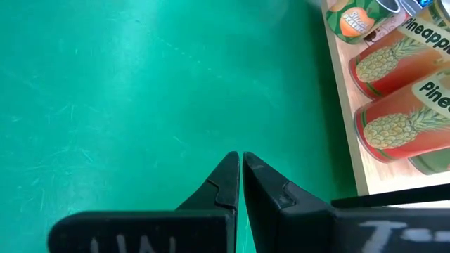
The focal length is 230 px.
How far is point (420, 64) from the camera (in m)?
0.216
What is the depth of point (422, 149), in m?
0.197
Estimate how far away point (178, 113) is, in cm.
21.1
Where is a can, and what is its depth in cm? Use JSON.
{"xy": [402, 122], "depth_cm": 19.5}
